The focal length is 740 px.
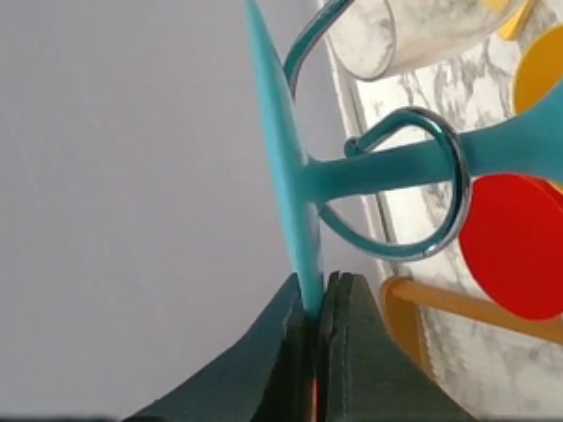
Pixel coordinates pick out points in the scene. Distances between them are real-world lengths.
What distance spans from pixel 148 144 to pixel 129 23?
0.10m

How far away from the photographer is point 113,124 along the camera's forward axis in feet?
2.10

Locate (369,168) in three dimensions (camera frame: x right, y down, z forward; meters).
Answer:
(0.017, -0.008, 0.141)

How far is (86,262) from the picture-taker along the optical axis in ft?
2.08

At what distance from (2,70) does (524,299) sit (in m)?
0.44

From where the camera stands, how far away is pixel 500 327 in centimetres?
65.1

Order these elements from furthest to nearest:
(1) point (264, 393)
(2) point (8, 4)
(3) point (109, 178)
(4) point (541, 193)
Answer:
(3) point (109, 178) → (2) point (8, 4) → (4) point (541, 193) → (1) point (264, 393)

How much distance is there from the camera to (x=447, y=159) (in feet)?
0.47

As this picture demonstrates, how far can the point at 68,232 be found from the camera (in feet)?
2.05

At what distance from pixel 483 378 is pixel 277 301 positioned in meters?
0.62

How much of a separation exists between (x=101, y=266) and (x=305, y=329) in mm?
548

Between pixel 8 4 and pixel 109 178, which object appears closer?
pixel 8 4

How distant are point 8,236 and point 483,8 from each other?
1.371ft

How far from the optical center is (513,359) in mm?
650

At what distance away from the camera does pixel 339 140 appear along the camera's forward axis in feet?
2.48

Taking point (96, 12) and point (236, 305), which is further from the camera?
point (236, 305)

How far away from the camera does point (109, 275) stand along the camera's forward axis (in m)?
0.64

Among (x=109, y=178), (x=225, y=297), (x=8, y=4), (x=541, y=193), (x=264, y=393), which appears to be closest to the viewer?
(x=264, y=393)

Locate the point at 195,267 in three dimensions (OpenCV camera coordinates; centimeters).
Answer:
(-7.7, 5.2, 68.3)

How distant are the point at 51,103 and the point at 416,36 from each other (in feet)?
1.24

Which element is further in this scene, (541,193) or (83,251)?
(83,251)

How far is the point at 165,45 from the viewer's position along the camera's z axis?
65.9cm

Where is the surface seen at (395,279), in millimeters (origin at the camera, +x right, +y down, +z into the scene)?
(116, 69, 733)
